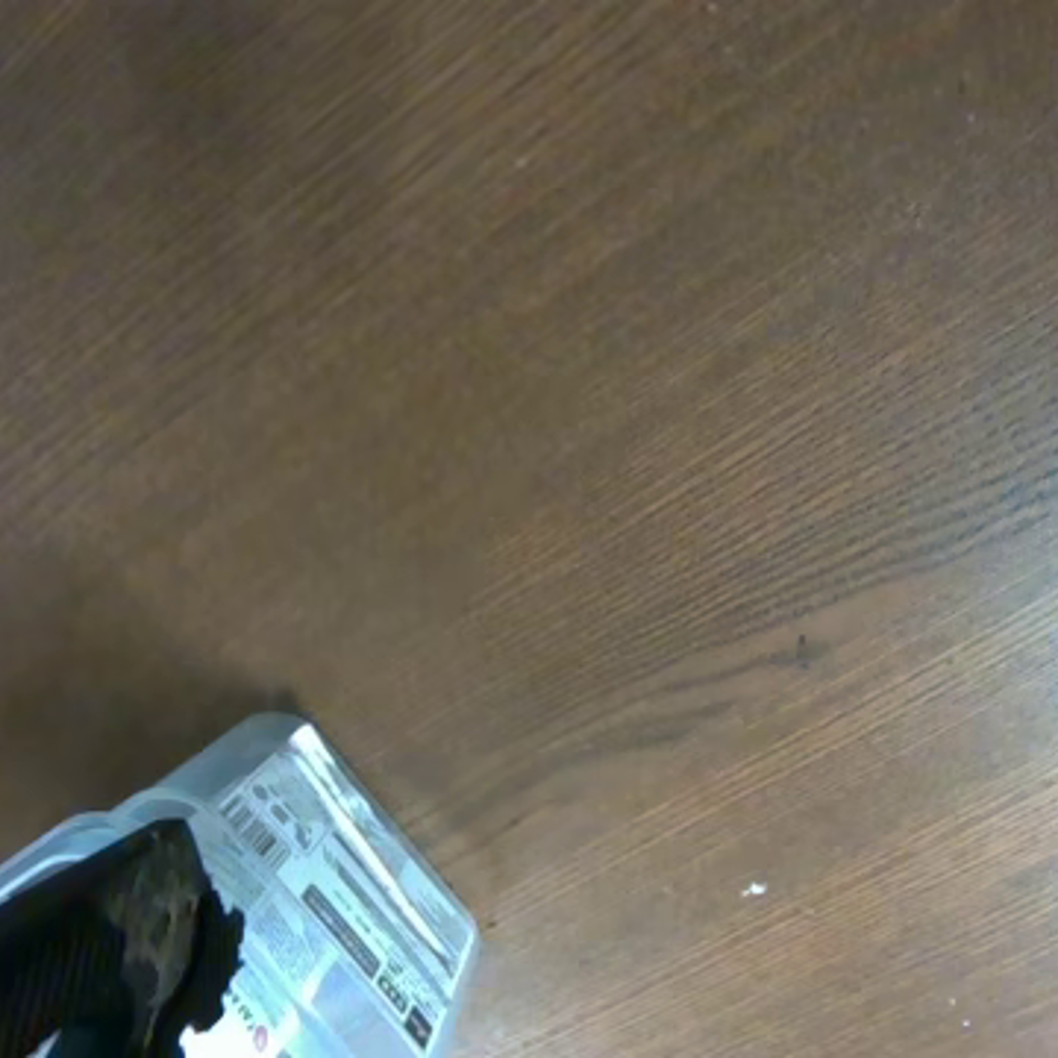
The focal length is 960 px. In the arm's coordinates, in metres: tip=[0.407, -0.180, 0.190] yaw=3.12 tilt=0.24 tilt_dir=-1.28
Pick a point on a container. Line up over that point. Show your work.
Container: pixel (351, 983)
Spot straight below the gripper: (717, 511)
Gap right in the image ≈ -0.094 m
Gap up in the image ≈ -0.117 m
Image right, in the arm's axes = (cos(yaw), sin(yaw)) = (cos(3.12), sin(3.12)) = (-1.000, 0.022)
Image up, in the arm's axes = (-sin(yaw), cos(yaw)) = (-0.022, -1.000)
Move = gap right × image right + gap up × image up = -0.094 × (-1.000, 0.022) + (-0.117) × (-0.022, -1.000) = (0.097, 0.115) m
New position = tip + move = (0.407, -0.180) + (0.097, 0.115) = (0.504, -0.065) m
Distance to move = √(0.097² + 0.115²) = 0.150 m
Already lined up (within 0.02 m)? 0.150 ≥ 0.02, so no
